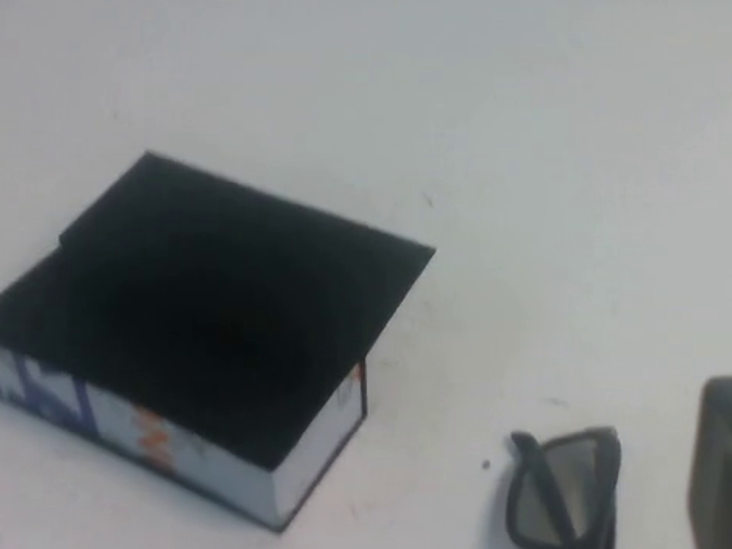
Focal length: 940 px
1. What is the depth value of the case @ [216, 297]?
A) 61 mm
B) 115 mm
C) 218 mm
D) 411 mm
D
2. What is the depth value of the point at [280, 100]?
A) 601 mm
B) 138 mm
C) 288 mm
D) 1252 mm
A
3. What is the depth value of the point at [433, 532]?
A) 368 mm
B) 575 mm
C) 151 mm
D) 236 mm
A
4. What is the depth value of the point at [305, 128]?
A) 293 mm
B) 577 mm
B
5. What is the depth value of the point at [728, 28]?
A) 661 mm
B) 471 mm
A
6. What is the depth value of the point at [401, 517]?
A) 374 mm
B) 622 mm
A
